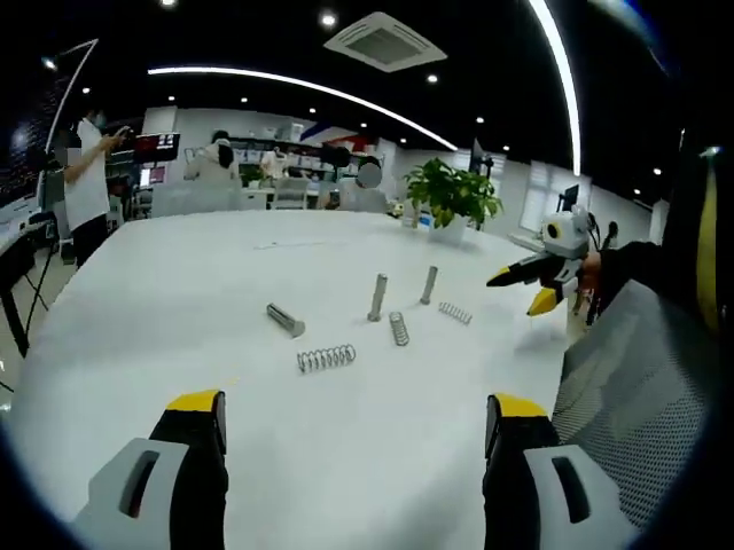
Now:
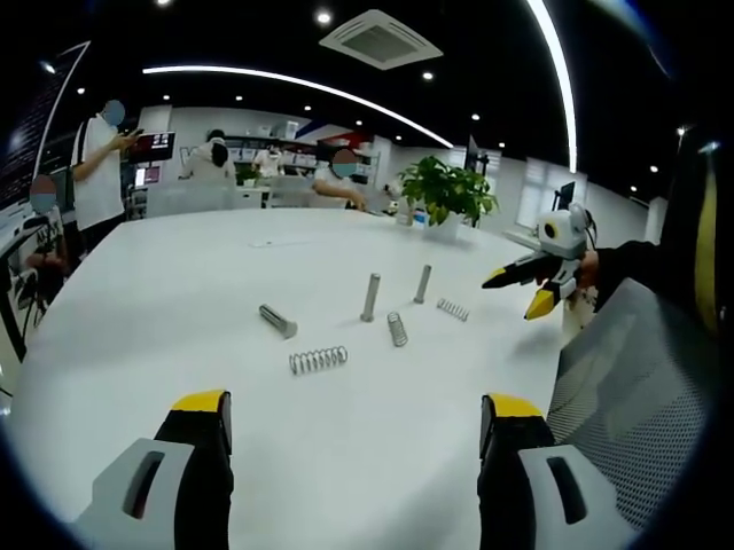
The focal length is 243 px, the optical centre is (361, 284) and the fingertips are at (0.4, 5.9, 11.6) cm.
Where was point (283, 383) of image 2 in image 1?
[290, 381]
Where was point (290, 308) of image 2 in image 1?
[297, 307]
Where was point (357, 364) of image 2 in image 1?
[364, 363]
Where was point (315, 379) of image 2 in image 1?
[323, 378]
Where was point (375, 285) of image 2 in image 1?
[383, 286]
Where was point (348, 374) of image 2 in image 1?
[354, 372]
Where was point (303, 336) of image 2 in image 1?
[310, 334]
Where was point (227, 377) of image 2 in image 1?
[231, 376]
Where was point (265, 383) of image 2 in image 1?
[271, 381]
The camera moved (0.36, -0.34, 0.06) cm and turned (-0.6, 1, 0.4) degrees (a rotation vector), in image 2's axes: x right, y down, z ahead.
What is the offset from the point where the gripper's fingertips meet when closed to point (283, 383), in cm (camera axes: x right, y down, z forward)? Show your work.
Same point in image 1: (290, 381)
Lens distortion: small
Without the rotation = (290, 381) rotated by (0.6, -1, -0.4) degrees = (286, 379)
Disparity in y = 379 − 383 = -4 px, too small to triangulate
Estimated depth ≈ 18.2 cm
Right of the camera ≈ -6.4 cm
Down from the camera ≈ 8.1 cm
From the fingertips = (right, down, depth) − fingertips = (-6.4, 8.1, 18.2) − (0.4, 5.9, 11.6) = (-6.8, 2.2, 6.6) cm
Between the fingers? no
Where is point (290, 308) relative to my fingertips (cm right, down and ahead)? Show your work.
Same point in image 1: (297, 307)
Lens distortion: small
Without the rotation = (297, 307) rotated by (0.6, -1, -0.4) degrees = (293, 305)
Disparity in x = 293 − 290 = 3 px, too small to triangulate
Estimated depth ≈ 29.4 cm
Right of the camera ≈ -8.8 cm
Down from the camera ≈ 2.9 cm
From the fingertips = (right, down, depth) − fingertips = (-8.8, 2.9, 29.4) − (0.4, 5.9, 11.6) = (-9.2, -3.0, 17.8) cm
Between the fingers? no
